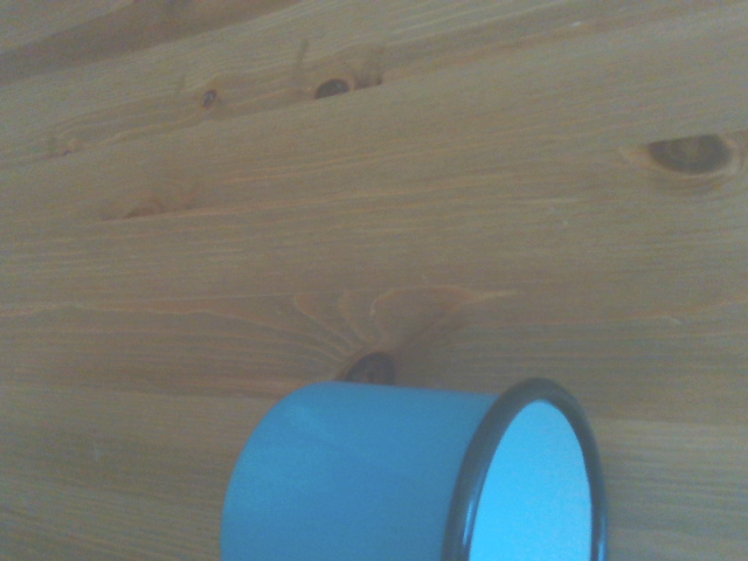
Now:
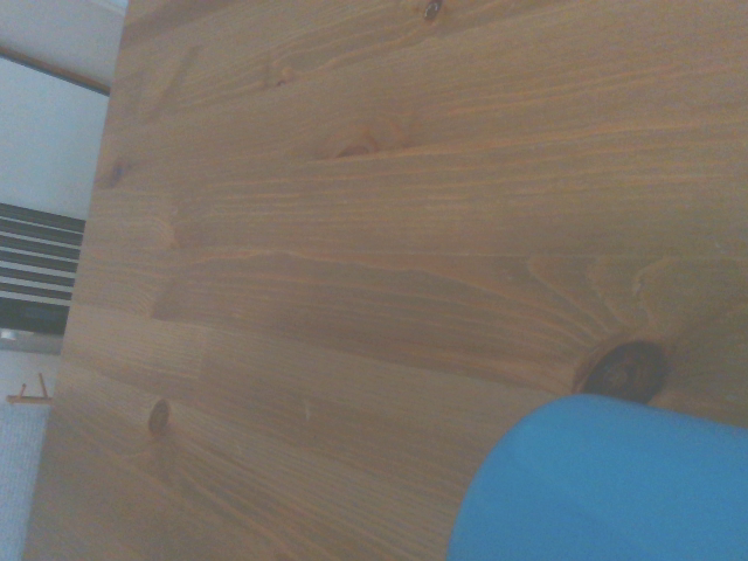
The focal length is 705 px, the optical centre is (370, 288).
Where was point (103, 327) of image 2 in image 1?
out of view
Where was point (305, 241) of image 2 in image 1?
[93, 295]
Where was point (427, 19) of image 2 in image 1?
[204, 105]
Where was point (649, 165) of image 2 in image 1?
[377, 222]
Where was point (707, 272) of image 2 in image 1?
[418, 297]
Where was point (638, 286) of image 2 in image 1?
[373, 311]
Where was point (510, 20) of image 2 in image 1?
[272, 110]
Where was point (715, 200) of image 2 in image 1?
[421, 246]
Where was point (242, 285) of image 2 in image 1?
[26, 342]
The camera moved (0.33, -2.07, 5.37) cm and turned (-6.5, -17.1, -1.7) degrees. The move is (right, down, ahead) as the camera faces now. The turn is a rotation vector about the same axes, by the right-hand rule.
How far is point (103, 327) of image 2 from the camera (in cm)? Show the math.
Same point in image 1: out of view, so can't triangulate
Depth by eye ≈ 52.5 cm
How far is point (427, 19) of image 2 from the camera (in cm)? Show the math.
Same point in image 1: (204, 105)
Lens distortion: small
Corrected for the turn = (204, 105) rotated by (6.5, 17.1, 1.7) degrees = (422, 20)
Shift in x = 422 − 427 = -5 px, too small to triangulate
Depth by eye ≈ 31.2 cm
